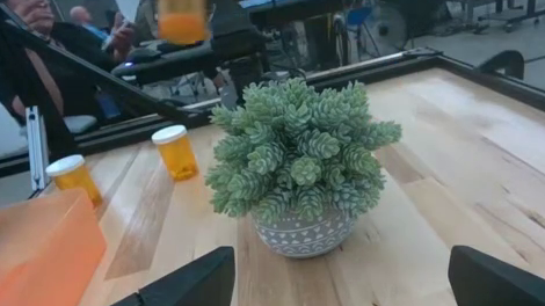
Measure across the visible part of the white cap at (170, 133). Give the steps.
True size ≈ 4.7 cm
Endpoints: (152, 140), (186, 128)
Size in the image = √((186 - 152)² + (140 - 128)²) = 36 px
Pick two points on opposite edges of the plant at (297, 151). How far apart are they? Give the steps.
True size ≈ 11.8 cm
Endpoints: (217, 145), (374, 157)
Size in the image = √((374 - 217)² + (157 - 145)²) = 157 px
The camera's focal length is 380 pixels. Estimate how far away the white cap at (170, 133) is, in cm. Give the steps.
Depth = focal length × true size / size in the image = 380 × 4.7 / 36 = 49.6 cm
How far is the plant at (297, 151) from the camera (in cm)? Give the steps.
Depth = focal length × true size / size in the image = 380 × 11.8 / 157 = 28.6 cm
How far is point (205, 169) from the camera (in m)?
0.54
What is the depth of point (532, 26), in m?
4.05
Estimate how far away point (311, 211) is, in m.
0.27
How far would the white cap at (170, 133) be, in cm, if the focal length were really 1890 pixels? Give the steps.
Depth = focal length × true size / size in the image = 1890 × 4.7 / 36 = 246.8 cm
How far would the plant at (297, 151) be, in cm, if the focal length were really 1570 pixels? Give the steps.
Depth = focal length × true size / size in the image = 1570 × 11.8 / 157 = 118.0 cm
